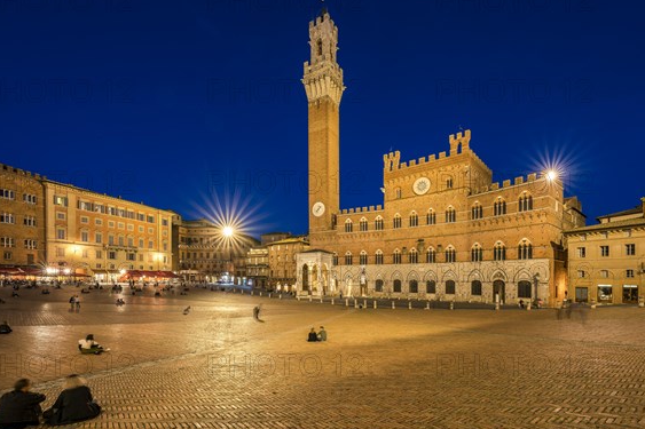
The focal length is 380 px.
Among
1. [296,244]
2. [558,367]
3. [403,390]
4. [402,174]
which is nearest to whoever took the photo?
[403,390]

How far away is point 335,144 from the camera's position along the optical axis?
203 feet

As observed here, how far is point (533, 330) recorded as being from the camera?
21.3m

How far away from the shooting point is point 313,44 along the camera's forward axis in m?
64.3

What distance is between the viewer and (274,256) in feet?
257

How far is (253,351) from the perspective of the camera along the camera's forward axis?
15412 mm

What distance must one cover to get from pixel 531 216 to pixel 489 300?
10.2 m

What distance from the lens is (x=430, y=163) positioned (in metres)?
49.2

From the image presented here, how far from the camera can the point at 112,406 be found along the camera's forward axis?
8.92 metres

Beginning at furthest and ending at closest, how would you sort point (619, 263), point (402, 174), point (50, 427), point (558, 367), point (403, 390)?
1. point (402, 174)
2. point (619, 263)
3. point (558, 367)
4. point (403, 390)
5. point (50, 427)

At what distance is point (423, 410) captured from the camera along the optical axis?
8.62m

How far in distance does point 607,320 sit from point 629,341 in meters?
8.74

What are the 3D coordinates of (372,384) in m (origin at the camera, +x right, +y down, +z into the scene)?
(1.39, 4.71, 10.58)

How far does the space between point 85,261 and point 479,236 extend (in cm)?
6011

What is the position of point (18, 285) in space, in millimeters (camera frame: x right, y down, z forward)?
(-34046, 7959, 42706)

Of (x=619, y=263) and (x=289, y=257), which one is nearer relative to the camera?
(x=619, y=263)

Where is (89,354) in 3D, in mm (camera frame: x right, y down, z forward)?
(-8702, 5229, 14275)

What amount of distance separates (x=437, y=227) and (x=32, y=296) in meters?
43.8

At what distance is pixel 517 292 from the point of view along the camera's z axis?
40.7 m

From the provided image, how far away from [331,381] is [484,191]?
39842 mm

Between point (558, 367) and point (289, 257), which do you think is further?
point (289, 257)

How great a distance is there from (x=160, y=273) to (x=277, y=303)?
25020 millimetres

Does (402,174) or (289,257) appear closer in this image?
(402,174)
